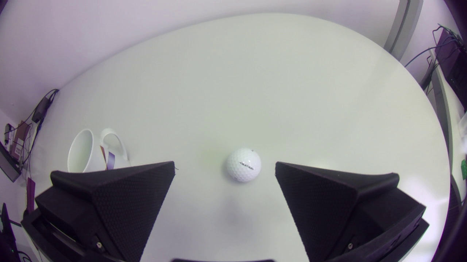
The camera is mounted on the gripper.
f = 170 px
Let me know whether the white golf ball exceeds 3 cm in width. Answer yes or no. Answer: Yes.
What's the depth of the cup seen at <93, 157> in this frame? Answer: That's 16.7 cm.
